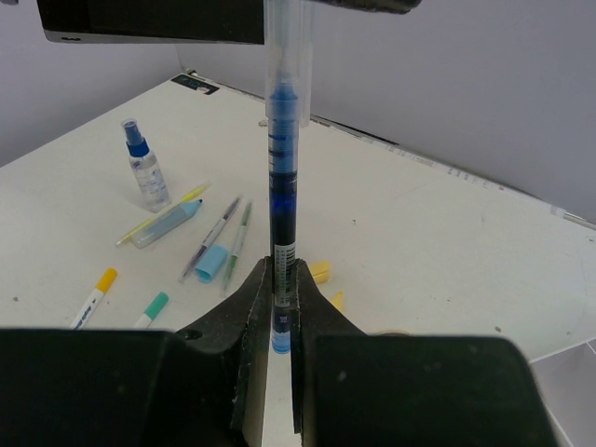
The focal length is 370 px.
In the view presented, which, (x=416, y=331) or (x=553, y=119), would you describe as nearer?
(x=416, y=331)

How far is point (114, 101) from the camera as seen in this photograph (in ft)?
2.333

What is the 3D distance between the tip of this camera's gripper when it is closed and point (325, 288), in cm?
27.4

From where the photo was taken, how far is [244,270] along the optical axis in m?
0.432

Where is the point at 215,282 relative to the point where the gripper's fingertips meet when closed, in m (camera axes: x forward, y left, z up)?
(0.272, 0.089, -0.045)

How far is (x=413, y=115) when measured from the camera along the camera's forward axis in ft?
1.908

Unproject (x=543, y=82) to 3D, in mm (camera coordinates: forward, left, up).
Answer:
(448, -305, 182)

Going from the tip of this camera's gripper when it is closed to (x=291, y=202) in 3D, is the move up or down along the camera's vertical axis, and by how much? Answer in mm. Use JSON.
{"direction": "up", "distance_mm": 26}

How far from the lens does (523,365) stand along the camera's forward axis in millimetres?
33

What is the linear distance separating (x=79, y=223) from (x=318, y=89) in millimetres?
442

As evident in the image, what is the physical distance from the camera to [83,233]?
469mm

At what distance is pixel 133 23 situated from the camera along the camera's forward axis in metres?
0.105

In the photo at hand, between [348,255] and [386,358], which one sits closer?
[386,358]

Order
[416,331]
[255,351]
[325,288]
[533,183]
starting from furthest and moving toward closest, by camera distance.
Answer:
[533,183], [325,288], [416,331], [255,351]

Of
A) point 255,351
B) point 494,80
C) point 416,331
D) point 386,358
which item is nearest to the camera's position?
point 386,358

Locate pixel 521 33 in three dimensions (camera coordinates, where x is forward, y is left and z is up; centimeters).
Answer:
(43.0, -26.5, 23.2)

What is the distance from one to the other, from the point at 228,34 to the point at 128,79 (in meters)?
0.715

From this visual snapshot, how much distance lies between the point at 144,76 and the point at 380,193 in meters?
0.551

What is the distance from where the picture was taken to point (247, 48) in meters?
0.675

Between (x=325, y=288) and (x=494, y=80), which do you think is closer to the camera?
(x=325, y=288)

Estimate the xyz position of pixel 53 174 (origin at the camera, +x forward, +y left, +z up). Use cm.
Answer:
(54.6, 37.1, 8.2)

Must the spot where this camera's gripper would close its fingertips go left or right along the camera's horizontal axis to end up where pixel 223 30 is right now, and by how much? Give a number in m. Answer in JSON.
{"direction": "left", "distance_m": 0.018}

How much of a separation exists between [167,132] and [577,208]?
2.120 feet

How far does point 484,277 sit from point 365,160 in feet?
0.811

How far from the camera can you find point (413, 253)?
45.0 cm

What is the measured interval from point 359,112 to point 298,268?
558mm

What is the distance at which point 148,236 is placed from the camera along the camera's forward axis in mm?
459
